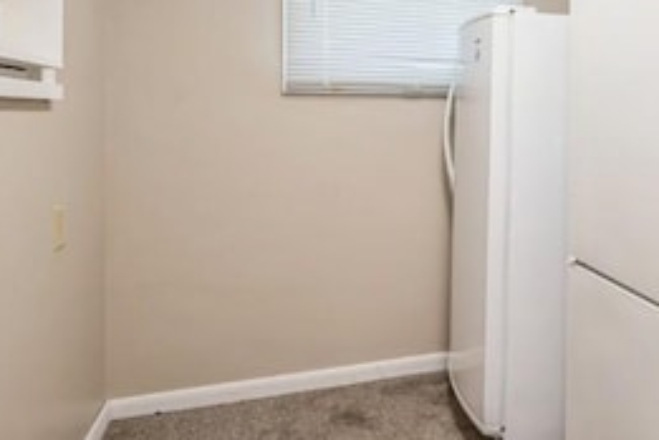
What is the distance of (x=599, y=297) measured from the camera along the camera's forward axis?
5.80 feet

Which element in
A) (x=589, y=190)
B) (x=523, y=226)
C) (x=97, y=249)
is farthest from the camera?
(x=97, y=249)

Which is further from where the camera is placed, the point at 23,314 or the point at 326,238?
the point at 326,238

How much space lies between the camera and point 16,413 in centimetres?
203

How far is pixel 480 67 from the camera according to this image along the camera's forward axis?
89.7 inches

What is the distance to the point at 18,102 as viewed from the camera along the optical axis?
6.38 feet

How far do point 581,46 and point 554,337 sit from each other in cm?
109

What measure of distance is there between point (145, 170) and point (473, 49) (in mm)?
1440

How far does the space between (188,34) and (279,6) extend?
38 cm

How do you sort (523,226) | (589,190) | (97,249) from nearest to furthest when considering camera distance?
(589,190) < (523,226) < (97,249)

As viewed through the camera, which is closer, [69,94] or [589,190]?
[589,190]

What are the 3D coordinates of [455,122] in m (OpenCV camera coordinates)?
(0.56, -0.42, 2.73)

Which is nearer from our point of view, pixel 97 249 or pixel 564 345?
pixel 564 345

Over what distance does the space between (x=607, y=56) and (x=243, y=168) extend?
1759 mm

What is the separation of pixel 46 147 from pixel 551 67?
5.25 feet

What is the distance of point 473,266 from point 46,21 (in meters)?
1.58

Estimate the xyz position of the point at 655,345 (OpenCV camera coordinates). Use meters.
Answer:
(0.81, 0.32, 1.49)

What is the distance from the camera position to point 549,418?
2300 millimetres

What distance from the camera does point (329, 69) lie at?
2894 millimetres

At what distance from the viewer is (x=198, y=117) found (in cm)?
290

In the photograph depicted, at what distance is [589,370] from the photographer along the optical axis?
1.88 meters

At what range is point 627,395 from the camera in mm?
1645

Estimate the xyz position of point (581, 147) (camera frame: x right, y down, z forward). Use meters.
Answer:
(0.77, -0.21, 1.81)
